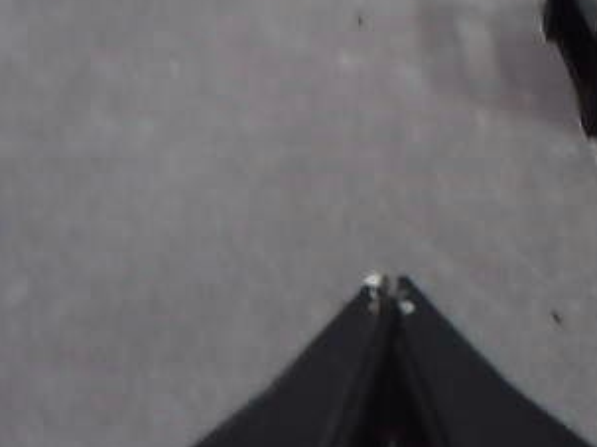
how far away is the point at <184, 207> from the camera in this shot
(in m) roughly 0.369 m
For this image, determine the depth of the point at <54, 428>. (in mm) roughly 285 mm
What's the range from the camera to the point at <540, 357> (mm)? roughly 297 mm
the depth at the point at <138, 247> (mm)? roughly 351 mm
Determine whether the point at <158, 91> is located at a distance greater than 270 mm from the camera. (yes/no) yes
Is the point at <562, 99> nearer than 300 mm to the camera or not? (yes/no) no
